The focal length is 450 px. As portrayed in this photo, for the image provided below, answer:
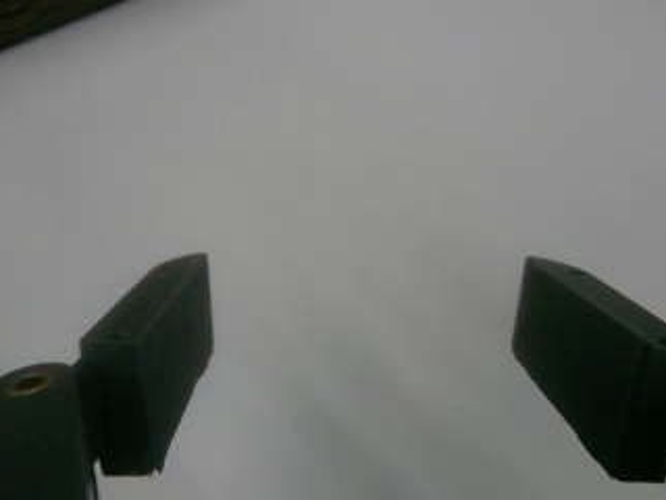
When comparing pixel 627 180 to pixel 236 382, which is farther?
pixel 627 180

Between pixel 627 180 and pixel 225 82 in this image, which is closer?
pixel 627 180

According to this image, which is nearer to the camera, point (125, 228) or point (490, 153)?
point (125, 228)

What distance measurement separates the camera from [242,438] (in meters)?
0.169

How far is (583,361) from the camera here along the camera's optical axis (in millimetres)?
79

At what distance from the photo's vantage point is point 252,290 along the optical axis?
0.206m

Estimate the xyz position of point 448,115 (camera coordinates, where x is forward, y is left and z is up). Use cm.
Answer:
(27.7, -7.0, 8.2)

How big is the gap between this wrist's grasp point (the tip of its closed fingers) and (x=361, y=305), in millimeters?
92

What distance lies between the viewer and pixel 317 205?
0.775 ft

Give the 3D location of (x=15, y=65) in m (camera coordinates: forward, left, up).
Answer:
(0.313, 0.225, 0.131)

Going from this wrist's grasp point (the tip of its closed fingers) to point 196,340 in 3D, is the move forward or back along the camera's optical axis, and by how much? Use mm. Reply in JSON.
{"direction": "back", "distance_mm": 23}

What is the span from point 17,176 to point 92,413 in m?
0.242

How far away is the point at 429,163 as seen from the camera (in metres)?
0.253

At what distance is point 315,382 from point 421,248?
0.082 meters

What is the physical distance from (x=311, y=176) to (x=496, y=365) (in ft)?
0.437

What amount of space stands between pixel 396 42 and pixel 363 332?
228mm

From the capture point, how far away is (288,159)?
0.256 metres

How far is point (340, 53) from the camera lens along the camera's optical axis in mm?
318

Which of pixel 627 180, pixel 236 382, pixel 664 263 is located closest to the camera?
pixel 236 382

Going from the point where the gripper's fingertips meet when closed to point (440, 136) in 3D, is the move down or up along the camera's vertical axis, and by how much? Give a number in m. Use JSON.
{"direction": "up", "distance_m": 0.073}

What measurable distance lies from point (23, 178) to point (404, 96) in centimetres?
23.0

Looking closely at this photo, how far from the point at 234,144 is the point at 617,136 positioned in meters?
0.223

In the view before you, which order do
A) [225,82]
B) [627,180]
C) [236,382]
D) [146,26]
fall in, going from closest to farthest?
[236,382]
[627,180]
[225,82]
[146,26]

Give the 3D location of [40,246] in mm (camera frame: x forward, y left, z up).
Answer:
(222, 146, 2)

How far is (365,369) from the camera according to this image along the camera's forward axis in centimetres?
18.5

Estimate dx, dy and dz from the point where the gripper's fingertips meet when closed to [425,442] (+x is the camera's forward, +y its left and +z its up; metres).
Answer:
(0.056, -0.028, -0.065)

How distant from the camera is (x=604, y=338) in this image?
0.245ft
